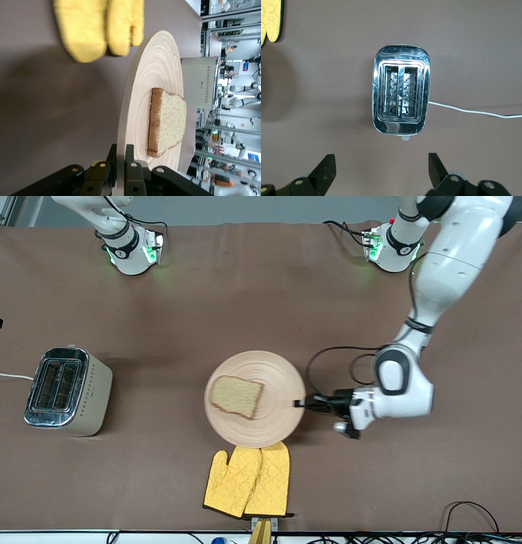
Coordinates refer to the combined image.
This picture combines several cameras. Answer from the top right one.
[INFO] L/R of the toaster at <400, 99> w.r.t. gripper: Right
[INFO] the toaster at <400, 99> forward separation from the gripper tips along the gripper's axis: 10.8 inches
